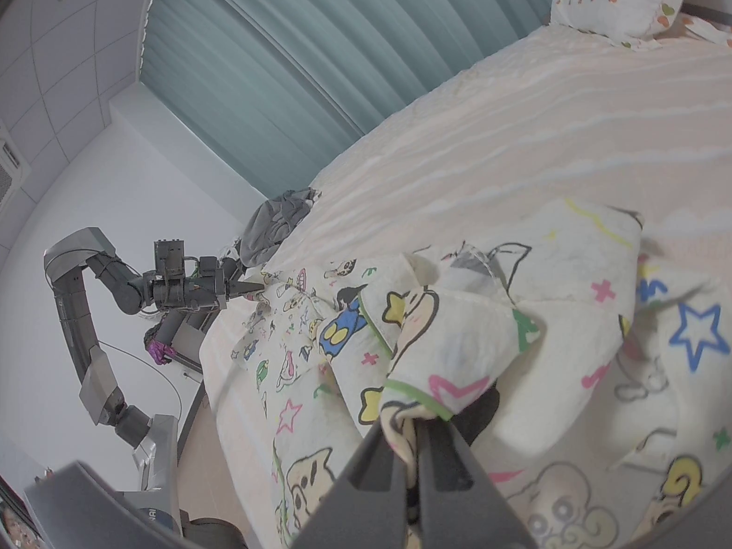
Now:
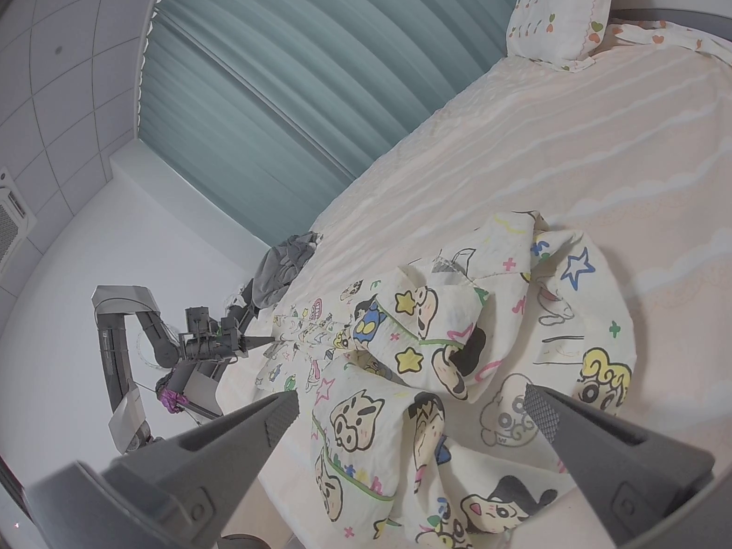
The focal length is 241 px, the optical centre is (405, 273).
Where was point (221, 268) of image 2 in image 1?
[216, 219]
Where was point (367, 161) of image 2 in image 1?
[379, 118]
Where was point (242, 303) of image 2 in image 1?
[235, 256]
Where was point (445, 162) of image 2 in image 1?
[473, 124]
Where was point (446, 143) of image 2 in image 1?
[475, 104]
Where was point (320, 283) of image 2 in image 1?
[309, 249]
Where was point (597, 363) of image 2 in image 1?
[686, 479]
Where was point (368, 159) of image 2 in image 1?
[379, 116]
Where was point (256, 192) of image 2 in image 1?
[258, 142]
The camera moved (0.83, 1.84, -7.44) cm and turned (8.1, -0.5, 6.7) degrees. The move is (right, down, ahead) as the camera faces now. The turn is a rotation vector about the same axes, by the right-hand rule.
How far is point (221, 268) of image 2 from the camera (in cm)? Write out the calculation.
Same point in image 1: (216, 219)
Lens distortion: too large to triangulate
Estimated depth ≈ 231.0 cm
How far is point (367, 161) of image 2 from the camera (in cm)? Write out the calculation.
Same point in image 1: (379, 118)
Lens distortion: too large to triangulate
Estimated depth ≈ 167.1 cm
